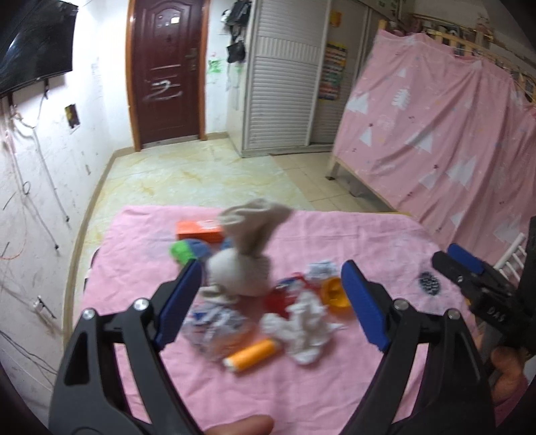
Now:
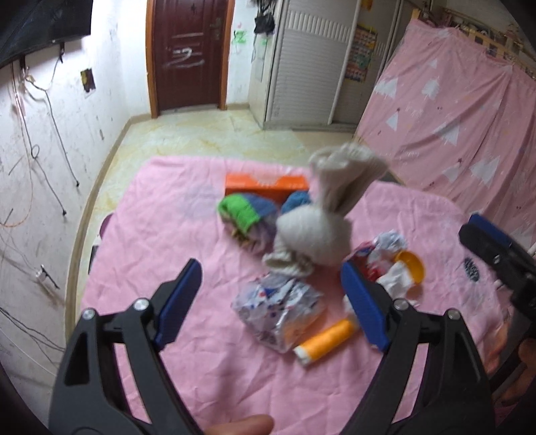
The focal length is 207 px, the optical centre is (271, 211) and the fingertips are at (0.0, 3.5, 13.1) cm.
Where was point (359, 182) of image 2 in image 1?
[267, 228]
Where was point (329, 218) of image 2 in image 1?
[240, 259]
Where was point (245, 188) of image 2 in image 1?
[192, 233]
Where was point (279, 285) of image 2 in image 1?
[208, 310]
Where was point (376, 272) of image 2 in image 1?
[293, 300]
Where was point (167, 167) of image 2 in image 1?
[136, 215]
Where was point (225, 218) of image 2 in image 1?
[175, 259]
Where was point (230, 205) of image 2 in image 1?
[176, 249]
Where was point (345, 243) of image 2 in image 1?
[257, 278]
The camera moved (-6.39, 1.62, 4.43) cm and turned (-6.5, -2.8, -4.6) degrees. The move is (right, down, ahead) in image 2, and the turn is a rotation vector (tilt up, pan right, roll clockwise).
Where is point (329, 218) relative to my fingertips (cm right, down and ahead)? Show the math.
In image 1: (240, 259)
Lens distortion: small
Corrected for the turn = (240, 259) rotated by (6.5, 2.8, 4.6) degrees = (248, 232)
Parallax in x = 248 - 329 = -81 px
Pixels from centre = 248 - 271 = -23 px
Depth = (focal length × move right - pixels from centre × move ahead) / parallax = (207 × (-6.39) - (-23) × 4.43) / (-81) = (-1322.73 - (-101.89)) / (-81) = -1220.84 / (-81) = 15.1 cm
Right of the camera ≈ 4.4 cm
Down from the camera ≈ 0.5 cm
From the fingertips = (right, down, depth) - fingertips = (4.4, 0.5, 15.1) - (0.0, 3.5, 13.1) = (4.4, -3.0, 2.0) cm
Between the fingers? no
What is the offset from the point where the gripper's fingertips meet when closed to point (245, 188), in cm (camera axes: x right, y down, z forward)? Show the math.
In image 1: (192, 233)
Lens distortion: too large to triangulate
Depth ≈ 21.3 cm
Right of the camera = (x - centre x) × depth / focal length = (245 - 271) × 21.3 / 207 = -2.7 cm
Down from the camera = (y - centre y) × depth / focal length = (188 - 211) × 21.3 / 207 = -2.4 cm
From the fingertips = (right, down, depth) - fingertips = (-2.7, -2.4, 21.3) - (0.0, 3.5, 13.1) = (-2.7, -5.9, 8.2) cm
Between the fingers? no
